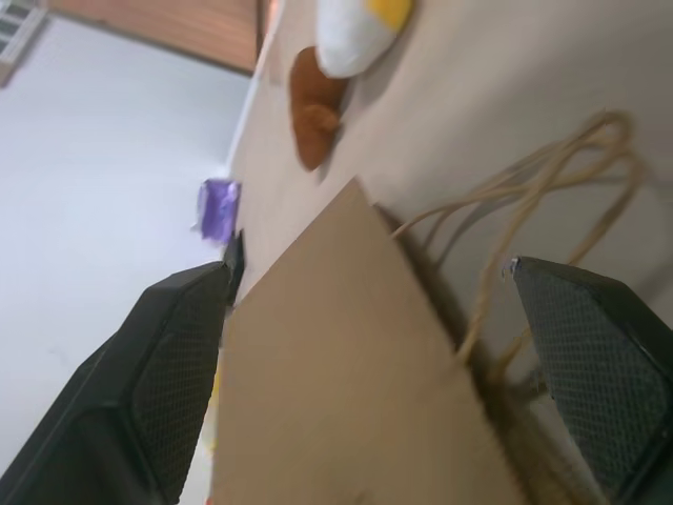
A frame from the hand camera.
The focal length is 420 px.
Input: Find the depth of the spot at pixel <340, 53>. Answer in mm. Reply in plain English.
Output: 284 mm.
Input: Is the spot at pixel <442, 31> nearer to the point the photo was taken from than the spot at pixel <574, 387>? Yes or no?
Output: No.
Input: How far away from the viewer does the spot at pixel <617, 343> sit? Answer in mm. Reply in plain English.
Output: 66 mm.
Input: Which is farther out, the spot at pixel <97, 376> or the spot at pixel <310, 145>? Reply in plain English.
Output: That's the spot at pixel <310, 145>.
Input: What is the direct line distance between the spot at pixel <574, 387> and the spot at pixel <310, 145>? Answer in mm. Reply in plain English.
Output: Around 316 mm, point to point.
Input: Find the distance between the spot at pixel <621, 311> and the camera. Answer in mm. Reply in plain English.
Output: I'd estimate 68 mm.
